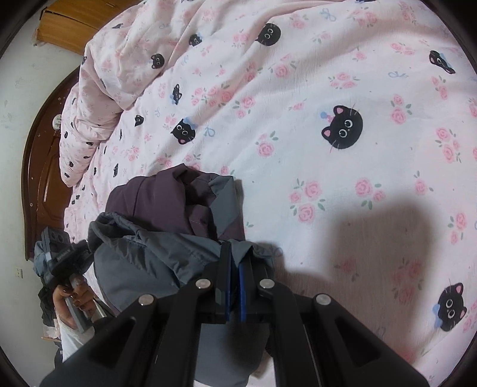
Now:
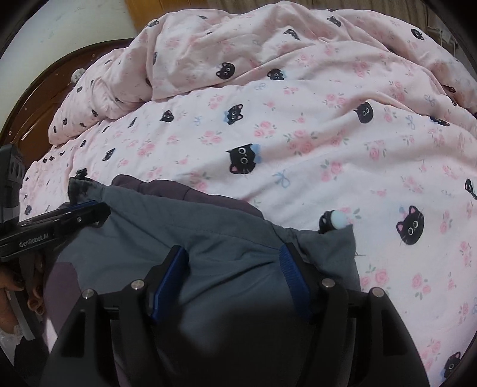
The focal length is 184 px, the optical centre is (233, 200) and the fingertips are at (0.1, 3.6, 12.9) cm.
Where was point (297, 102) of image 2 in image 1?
[213, 58]
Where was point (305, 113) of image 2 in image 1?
[223, 63]
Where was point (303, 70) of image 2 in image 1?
[211, 24]
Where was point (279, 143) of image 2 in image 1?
[200, 107]
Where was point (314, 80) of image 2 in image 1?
[222, 28]
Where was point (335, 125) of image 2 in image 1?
[241, 64]
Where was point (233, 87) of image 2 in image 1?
[169, 71]
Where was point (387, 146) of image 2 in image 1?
[295, 57]
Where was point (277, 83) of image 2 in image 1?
[196, 49]
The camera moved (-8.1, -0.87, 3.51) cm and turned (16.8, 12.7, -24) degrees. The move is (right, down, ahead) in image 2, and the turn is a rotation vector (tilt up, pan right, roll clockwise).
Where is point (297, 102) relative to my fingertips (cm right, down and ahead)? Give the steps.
Same point in image 1: (213, 58)
Lens distortion: significant, but it mostly cancels in the depth
With the camera's turn undone = (213, 58) rotated by (-16.8, -12.7, 24) degrees = (220, 123)
Parallax in x = 220 - 297 = -77 px
Pixels from centre = 220 - 233 = -13 px
Depth = (focal length * move right - pixels from centre * move ahead) / parallax = (184 * (-8.1) - (-13) * 3.51) / (-77) = (-1490.4 - (-45.63)) / (-77) = -1444.77 / (-77) = 18.8 cm
Right of the camera ≈ 7.6 cm
Down from the camera ≈ -11.8 cm
Offset = (right, down, depth) - fingertips = (7.6, -11.8, 18.8) - (0.1, 3.6, 12.9) = (7.5, -15.4, 5.9) cm
Between the fingers? no
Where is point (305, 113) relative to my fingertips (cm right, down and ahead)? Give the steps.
Same point in image 1: (223, 63)
Lens distortion: significant, but it mostly cancels in the depth
With the camera's turn undone = (223, 63) rotated by (-16.8, -12.7, 24) degrees = (226, 131)
Parallax in x = 226 - 305 = -79 px
Pixels from centre = 226 - 233 = -7 px
Depth = (focal length * move right - pixels from centre * move ahead) / parallax = (184 * (-8.1) - (-7) * 3.51) / (-79) = (-1490.4 - (-24.57)) / (-79) = -1465.83 / (-79) = 18.6 cm
Right of the camera ≈ 8.4 cm
Down from the camera ≈ -10.2 cm
Offset = (right, down, depth) - fingertips = (8.4, -10.2, 18.6) - (0.1, 3.6, 12.9) = (8.3, -13.8, 5.7) cm
Between the fingers? no
